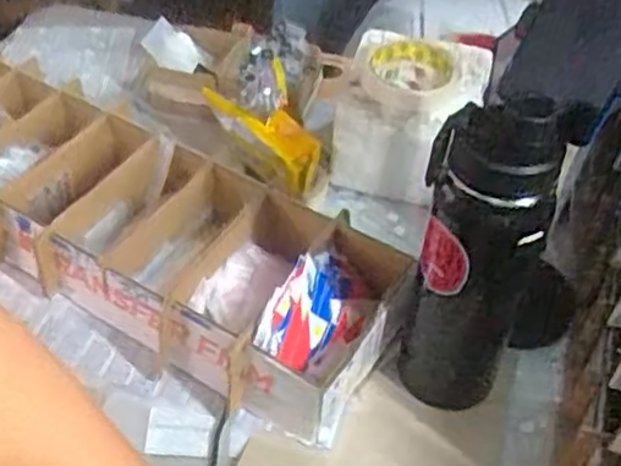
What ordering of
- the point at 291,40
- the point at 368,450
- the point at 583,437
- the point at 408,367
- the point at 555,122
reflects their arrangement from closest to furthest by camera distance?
the point at 555,122 → the point at 583,437 → the point at 368,450 → the point at 408,367 → the point at 291,40

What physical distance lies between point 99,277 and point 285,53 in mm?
406

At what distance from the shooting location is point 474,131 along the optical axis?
19.51 inches

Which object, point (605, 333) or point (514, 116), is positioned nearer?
point (514, 116)

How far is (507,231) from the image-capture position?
0.517 metres

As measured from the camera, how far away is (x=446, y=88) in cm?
77.0

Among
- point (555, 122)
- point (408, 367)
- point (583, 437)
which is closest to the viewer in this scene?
point (555, 122)

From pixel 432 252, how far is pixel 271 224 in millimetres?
212

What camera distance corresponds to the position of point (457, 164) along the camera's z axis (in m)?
0.507

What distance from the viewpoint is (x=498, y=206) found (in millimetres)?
504

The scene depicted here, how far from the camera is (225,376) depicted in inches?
25.06

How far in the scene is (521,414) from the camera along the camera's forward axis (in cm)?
65.5

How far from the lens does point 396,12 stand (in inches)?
47.42

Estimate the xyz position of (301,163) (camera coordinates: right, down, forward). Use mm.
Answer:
(-9, -70, 805)

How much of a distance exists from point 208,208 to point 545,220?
0.361 m

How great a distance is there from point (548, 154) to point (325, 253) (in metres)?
0.245

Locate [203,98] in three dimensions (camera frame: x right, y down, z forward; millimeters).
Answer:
(-114, -143, 848)

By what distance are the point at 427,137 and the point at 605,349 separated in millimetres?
250

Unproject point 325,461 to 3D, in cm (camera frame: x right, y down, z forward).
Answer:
(1.1, 17.4, 61.5)

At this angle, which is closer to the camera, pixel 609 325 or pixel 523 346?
pixel 609 325

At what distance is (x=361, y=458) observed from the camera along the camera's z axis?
2.040ft

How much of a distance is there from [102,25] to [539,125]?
2.566 ft
